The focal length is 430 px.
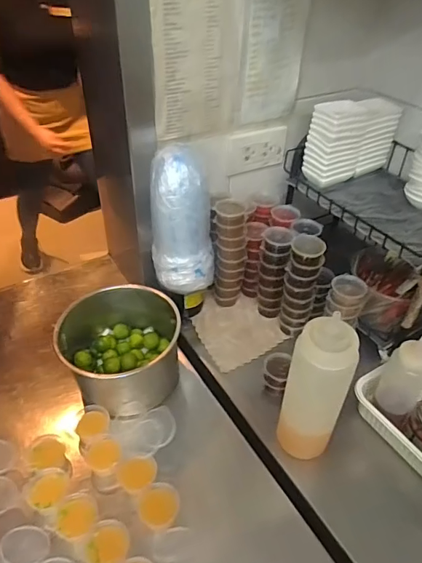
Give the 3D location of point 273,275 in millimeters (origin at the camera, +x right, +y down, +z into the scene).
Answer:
(109, -11, 749)

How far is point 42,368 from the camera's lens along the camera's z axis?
712mm

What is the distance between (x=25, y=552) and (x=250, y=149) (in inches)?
25.76

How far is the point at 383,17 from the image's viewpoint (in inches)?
28.49

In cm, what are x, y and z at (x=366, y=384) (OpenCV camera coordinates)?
(22.2, 14.7, 61.6)

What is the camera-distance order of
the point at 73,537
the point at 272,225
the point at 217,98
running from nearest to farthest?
the point at 73,537, the point at 217,98, the point at 272,225

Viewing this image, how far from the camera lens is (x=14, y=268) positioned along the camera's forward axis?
2.219m

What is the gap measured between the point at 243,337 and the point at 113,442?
0.275 metres

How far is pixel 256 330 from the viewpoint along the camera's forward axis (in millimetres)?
755

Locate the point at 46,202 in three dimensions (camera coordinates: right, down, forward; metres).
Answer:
(-0.980, -0.469, 2.562)

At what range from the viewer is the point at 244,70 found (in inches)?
26.05

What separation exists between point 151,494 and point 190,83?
0.567 metres

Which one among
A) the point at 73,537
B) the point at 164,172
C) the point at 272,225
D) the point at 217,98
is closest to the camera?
the point at 73,537

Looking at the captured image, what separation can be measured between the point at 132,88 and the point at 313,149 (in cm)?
32.4

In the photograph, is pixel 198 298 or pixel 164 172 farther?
pixel 198 298

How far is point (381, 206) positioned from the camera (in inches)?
28.58

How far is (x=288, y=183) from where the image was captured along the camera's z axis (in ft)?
2.639

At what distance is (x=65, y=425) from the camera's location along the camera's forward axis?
0.624 metres

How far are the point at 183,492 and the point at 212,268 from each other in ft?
1.150

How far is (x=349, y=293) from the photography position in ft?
2.129

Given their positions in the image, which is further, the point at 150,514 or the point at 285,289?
the point at 285,289

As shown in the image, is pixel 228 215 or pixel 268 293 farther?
pixel 268 293

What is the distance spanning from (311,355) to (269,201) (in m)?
0.423
